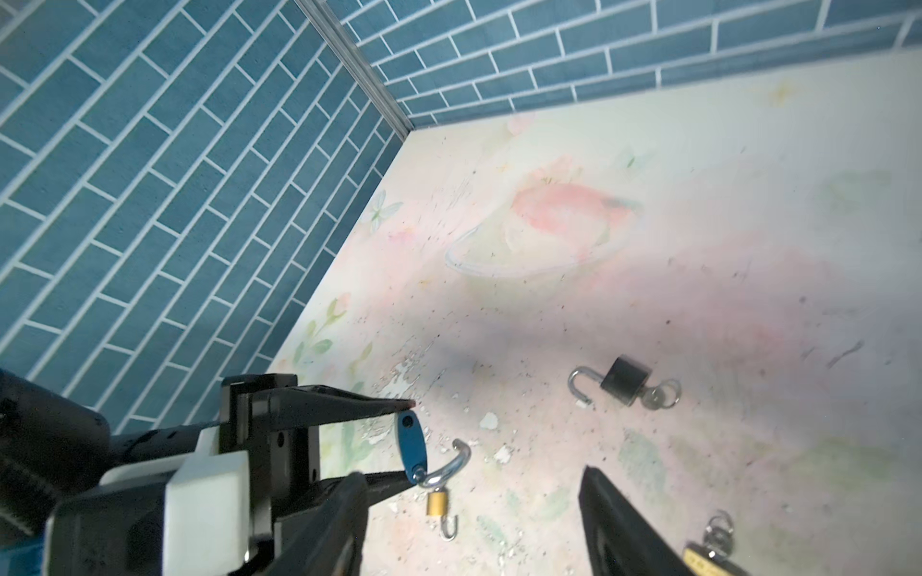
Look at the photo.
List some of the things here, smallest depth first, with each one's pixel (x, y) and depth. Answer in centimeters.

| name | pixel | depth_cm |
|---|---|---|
| brass padlock | [710, 558] | 22.4 |
| brass padlock | [437, 503] | 33.0 |

